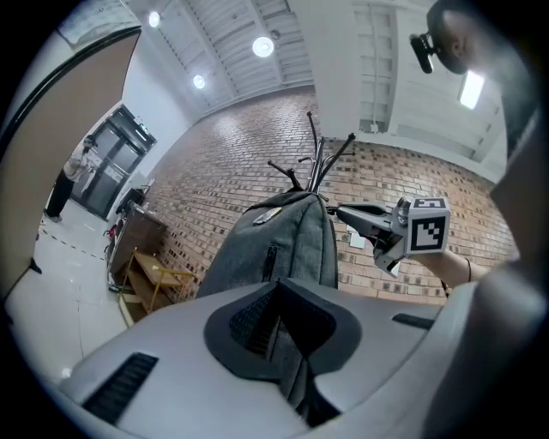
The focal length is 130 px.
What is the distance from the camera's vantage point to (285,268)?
0.177 metres

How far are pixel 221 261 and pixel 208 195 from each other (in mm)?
1332

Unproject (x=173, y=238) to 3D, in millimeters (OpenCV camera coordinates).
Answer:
(-1132, 229, 1204)

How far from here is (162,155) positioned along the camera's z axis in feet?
10.047

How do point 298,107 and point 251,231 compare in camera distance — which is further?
point 298,107

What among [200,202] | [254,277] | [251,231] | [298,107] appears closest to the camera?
[254,277]

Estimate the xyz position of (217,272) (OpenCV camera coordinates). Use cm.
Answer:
(-10.6, 9.8, 21.3)

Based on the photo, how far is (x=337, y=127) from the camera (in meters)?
1.078

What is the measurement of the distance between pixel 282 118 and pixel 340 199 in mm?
1691

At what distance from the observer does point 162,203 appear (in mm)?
1645

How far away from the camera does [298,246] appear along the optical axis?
0.188 meters

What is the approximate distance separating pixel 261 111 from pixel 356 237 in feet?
9.272

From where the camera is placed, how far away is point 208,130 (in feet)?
8.437

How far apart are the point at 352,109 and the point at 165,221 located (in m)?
2.442

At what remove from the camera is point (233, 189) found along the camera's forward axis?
1.246 metres

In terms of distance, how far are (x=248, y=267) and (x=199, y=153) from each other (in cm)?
261.1

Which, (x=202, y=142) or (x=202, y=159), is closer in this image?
(x=202, y=159)

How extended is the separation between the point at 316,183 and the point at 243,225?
275mm

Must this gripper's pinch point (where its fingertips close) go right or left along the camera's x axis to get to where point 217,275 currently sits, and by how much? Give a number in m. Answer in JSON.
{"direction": "left", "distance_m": 0.112}

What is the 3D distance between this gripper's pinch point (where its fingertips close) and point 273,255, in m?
0.082

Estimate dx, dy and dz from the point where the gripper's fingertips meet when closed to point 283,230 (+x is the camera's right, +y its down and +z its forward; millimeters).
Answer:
(4, -34, 101)

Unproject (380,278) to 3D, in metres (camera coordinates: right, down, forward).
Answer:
(0.586, 0.339, 0.573)

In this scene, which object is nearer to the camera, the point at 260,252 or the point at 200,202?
the point at 260,252

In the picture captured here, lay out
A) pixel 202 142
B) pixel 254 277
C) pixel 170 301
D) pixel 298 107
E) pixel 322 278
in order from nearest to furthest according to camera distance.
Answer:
pixel 322 278 → pixel 254 277 → pixel 170 301 → pixel 298 107 → pixel 202 142

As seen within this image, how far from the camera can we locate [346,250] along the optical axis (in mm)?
707

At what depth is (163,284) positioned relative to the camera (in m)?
0.701

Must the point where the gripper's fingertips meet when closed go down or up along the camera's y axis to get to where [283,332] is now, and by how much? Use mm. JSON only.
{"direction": "down", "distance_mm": 94}
